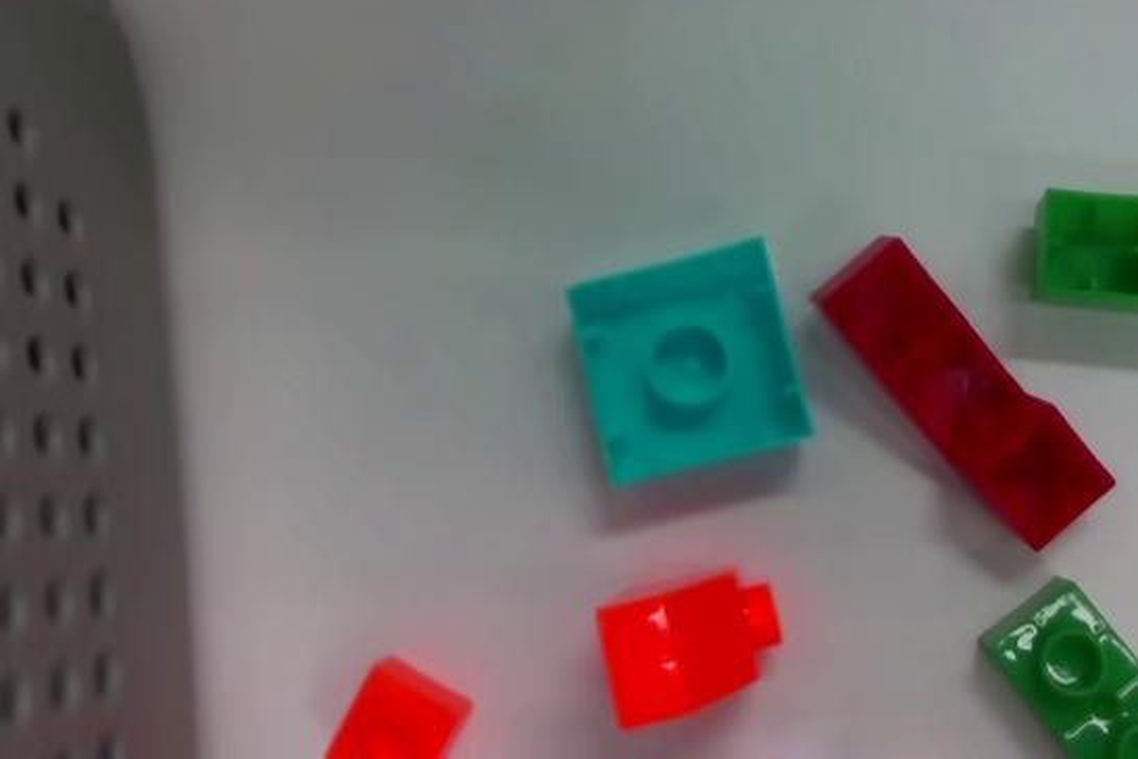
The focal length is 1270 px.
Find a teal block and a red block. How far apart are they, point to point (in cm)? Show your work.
Teal block: at (682, 340), depth ≈ 19.4 cm
Red block: at (997, 434), depth ≈ 18.7 cm
Difference across the image ≈ 4.8 cm
Depth difference = 19.4 − 18.7 = 0.7 cm
Distance = √(difference across the image² + depth difference²) = √(4.8² + 0.7²) = 4.9 cm
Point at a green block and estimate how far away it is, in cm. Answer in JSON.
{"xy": [1136, 253], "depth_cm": 18.9}
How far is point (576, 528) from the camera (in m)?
0.198
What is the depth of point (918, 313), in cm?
18.9
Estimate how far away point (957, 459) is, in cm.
18.8
